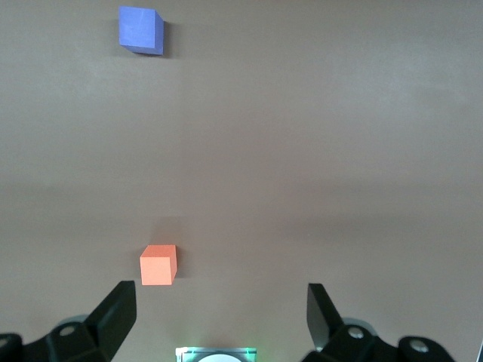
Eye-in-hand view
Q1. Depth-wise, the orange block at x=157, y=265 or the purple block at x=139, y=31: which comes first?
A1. the purple block

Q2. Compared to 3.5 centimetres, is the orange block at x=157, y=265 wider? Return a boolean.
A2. true

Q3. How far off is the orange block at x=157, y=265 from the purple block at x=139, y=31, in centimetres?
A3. 43 centimetres

